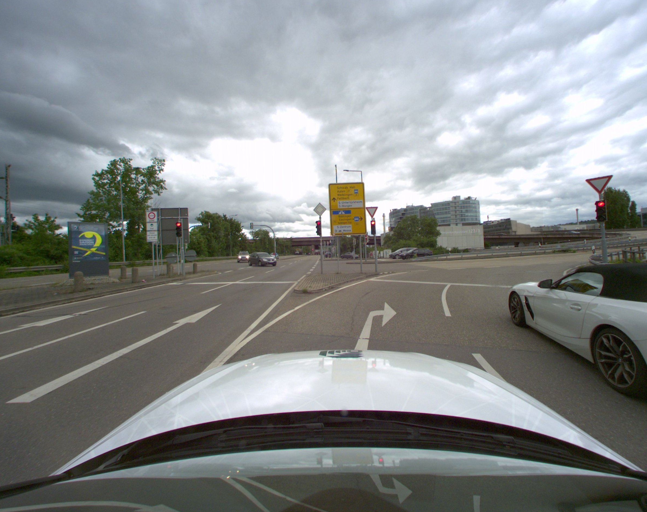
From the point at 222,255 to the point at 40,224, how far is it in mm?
40828

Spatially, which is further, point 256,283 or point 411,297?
point 256,283

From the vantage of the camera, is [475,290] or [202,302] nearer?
[202,302]

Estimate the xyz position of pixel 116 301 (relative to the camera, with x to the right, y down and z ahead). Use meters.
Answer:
(-6.77, 1.46, 9.08)

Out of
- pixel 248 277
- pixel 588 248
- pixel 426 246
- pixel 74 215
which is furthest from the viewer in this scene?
pixel 426 246

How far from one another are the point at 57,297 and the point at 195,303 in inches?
204

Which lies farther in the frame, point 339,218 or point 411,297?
point 339,218

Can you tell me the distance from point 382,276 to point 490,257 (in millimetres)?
22319

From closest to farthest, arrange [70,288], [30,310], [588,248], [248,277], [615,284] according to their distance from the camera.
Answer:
[615,284], [30,310], [70,288], [248,277], [588,248]

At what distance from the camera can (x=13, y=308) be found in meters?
7.62

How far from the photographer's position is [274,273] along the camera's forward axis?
1907 centimetres

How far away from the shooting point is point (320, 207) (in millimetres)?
16664

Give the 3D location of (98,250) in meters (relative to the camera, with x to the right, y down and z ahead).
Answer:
(-11.04, -0.31, 13.63)

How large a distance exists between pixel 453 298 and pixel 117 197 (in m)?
38.2

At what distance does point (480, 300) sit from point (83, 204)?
3627cm

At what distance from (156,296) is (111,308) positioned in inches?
81.3

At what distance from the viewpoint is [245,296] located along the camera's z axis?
9.36 metres

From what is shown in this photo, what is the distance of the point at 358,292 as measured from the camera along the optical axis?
31.2 ft

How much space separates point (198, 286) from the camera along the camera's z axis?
12.6 meters

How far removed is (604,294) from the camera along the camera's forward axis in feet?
9.86

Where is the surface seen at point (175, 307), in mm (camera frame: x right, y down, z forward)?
(-4254, 1446, 7889)

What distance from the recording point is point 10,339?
5.33 meters

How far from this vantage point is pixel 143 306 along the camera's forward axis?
8111mm
